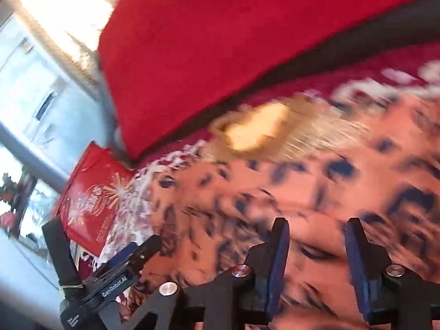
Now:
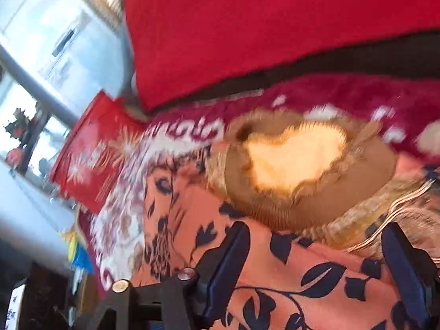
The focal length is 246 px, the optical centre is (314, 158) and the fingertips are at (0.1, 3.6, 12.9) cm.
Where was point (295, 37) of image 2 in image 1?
[246, 66]
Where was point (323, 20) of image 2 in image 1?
[263, 50]
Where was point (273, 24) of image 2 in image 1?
[230, 61]
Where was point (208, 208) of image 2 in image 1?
[205, 169]
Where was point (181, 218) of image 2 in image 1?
[185, 193]
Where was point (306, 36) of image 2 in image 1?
[254, 64]
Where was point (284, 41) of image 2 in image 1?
[239, 71]
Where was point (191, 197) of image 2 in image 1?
[191, 172]
